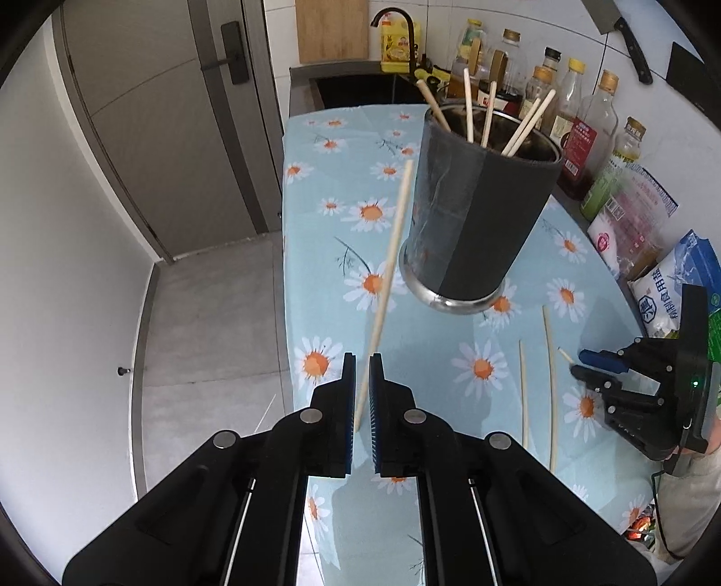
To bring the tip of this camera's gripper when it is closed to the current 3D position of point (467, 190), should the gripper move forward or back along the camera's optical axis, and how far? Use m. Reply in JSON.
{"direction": "forward", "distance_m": 0.028}

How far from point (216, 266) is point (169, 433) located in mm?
941

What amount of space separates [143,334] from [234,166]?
100.0 centimetres

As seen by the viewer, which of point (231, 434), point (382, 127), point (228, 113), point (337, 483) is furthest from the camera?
point (228, 113)

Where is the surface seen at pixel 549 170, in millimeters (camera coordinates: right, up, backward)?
(118, 77, -131)

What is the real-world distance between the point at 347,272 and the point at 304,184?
0.175 metres

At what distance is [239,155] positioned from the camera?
105.4 cm

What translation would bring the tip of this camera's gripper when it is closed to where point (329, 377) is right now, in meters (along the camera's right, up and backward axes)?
(-0.026, -0.037, -0.098)

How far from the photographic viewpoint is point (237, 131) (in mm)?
951

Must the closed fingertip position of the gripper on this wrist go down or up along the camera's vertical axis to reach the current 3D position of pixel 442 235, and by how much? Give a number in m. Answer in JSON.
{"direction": "up", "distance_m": 0.078}

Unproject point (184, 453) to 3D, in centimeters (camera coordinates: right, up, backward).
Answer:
(-76.6, -69.9, -88.5)

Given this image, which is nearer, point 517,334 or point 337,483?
point 337,483

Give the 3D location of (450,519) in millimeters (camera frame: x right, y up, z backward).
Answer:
(18, -45, -39)

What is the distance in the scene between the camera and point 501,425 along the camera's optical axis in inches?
7.79

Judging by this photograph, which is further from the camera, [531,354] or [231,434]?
[531,354]

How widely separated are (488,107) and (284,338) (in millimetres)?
1161

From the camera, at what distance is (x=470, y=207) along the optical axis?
167 millimetres

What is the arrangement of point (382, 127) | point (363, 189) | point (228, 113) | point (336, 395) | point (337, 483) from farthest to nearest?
point (228, 113)
point (382, 127)
point (363, 189)
point (337, 483)
point (336, 395)

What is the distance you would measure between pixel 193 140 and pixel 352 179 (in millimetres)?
1018

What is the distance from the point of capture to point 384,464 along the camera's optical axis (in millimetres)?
62

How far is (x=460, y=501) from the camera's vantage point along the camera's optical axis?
4.3 centimetres

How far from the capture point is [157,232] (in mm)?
1245

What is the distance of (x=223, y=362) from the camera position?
112.5 centimetres

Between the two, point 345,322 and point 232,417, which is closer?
point 345,322

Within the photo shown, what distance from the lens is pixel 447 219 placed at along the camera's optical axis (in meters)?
0.188

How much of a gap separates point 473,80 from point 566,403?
25.20 inches

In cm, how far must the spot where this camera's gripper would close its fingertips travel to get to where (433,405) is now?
11.8
